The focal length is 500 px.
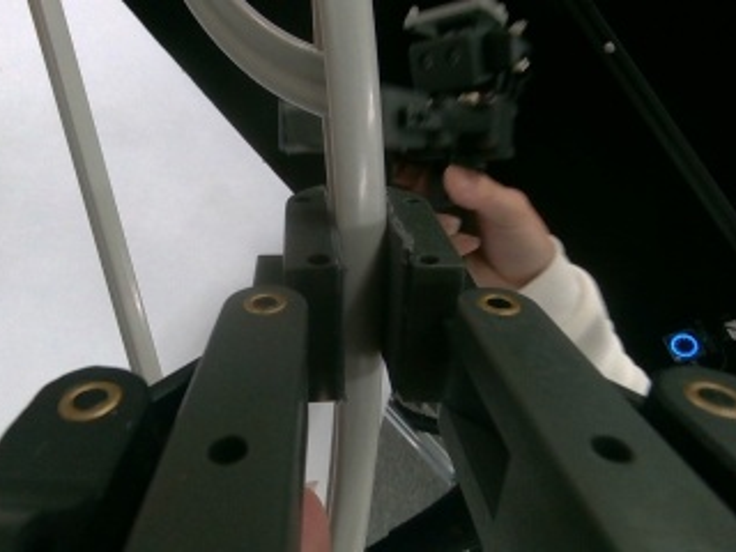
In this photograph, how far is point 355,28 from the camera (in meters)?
0.09

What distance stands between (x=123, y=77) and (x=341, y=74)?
0.45 metres

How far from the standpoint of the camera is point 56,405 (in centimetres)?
5.7

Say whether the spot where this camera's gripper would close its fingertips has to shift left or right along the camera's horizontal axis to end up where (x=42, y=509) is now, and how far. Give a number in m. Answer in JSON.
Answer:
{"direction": "left", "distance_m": 0.025}

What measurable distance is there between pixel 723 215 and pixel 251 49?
1014 millimetres

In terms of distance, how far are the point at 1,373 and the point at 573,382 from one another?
0.927ft

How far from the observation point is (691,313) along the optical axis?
979 mm

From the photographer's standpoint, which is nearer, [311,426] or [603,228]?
[311,426]

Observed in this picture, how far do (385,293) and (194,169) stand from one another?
40.5 cm

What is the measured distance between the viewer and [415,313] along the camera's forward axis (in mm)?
86

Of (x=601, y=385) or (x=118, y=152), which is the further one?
(x=118, y=152)

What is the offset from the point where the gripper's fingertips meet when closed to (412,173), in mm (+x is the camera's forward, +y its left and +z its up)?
(206, -32, 59)

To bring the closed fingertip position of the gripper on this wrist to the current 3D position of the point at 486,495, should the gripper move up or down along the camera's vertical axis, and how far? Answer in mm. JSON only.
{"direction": "down", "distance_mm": 36}

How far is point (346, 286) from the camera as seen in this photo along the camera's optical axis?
0.319ft

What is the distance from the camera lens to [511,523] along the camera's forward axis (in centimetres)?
6.4

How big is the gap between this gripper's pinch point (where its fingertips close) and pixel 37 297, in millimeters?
256

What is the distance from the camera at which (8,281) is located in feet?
0.88

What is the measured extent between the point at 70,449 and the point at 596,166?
991 millimetres

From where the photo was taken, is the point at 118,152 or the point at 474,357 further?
the point at 118,152

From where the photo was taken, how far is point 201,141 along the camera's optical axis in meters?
0.49

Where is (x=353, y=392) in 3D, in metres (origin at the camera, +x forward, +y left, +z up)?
(0.101, 0.003, -0.024)

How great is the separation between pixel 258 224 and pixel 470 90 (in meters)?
0.26

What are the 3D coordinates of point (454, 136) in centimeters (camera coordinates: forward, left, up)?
(25.3, -4.2, 6.9)

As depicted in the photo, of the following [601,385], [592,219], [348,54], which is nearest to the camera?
[601,385]

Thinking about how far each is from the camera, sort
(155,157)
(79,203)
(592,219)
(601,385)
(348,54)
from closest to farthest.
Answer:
1. (601,385)
2. (348,54)
3. (79,203)
4. (155,157)
5. (592,219)

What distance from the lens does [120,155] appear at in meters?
0.39

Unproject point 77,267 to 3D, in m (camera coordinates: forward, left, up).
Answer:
(0.308, 0.189, 0.005)
